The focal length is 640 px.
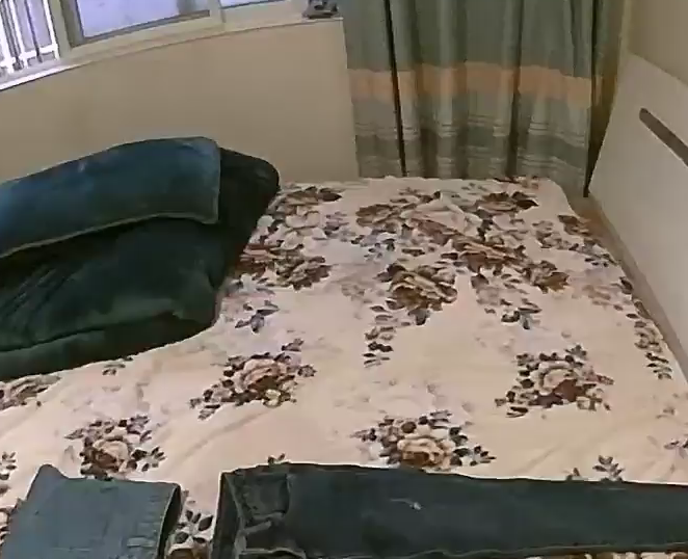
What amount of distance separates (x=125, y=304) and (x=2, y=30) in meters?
1.63

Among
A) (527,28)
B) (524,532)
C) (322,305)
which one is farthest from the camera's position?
(527,28)

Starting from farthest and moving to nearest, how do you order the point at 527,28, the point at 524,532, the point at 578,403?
the point at 527,28
the point at 578,403
the point at 524,532

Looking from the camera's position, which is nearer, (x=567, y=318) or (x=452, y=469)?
(x=452, y=469)

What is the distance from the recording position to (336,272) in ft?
4.95

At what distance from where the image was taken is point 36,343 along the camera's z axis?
51.87 inches

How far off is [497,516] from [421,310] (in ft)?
1.84

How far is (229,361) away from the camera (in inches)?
50.01

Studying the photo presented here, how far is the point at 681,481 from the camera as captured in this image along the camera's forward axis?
902mm

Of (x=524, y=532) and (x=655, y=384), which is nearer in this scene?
(x=524, y=532)

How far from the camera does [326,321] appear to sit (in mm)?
1346

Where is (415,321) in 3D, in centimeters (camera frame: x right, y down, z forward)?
(14.8, 8.7, 131.8)

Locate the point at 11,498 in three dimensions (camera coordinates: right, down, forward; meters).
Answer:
(-0.615, 0.359, 0.991)

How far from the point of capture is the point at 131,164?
1532 mm

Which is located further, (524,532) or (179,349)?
(179,349)

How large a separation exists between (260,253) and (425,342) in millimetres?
561

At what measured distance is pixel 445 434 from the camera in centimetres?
104.2

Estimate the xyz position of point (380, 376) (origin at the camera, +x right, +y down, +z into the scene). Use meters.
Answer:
(0.070, 0.183, 1.185)

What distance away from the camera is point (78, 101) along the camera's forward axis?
2086 mm

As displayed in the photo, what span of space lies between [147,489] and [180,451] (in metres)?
0.11

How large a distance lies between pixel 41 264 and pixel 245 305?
517 millimetres

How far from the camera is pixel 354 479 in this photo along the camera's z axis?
96.4cm

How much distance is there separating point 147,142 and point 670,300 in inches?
53.46
